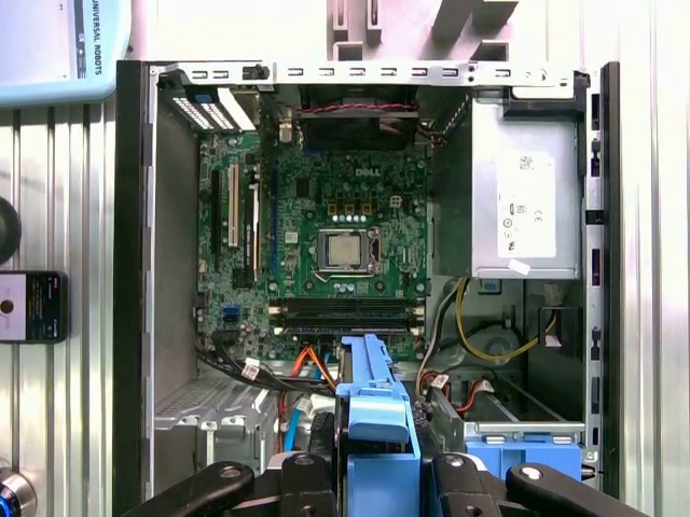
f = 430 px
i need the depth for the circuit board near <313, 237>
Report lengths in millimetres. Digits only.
453
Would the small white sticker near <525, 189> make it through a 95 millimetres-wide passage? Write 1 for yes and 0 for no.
1
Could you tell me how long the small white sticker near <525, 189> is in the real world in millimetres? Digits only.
76
